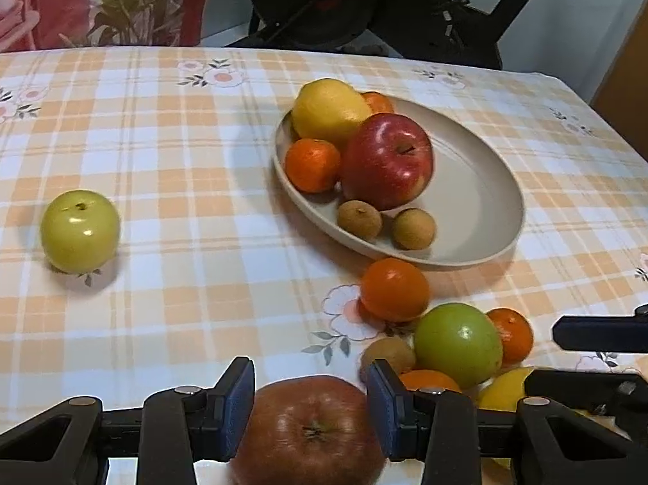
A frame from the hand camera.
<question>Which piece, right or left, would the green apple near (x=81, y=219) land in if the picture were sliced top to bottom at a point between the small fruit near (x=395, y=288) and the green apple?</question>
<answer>Left.</answer>
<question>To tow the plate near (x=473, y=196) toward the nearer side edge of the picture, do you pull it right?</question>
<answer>Yes.</answer>
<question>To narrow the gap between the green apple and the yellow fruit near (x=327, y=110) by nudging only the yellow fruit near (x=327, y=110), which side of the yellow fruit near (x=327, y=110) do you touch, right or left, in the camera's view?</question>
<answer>Right.</answer>
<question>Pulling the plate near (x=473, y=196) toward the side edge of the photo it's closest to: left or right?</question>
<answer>Right.</answer>
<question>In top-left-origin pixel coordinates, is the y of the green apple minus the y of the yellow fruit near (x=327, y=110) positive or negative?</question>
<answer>Positive.</answer>
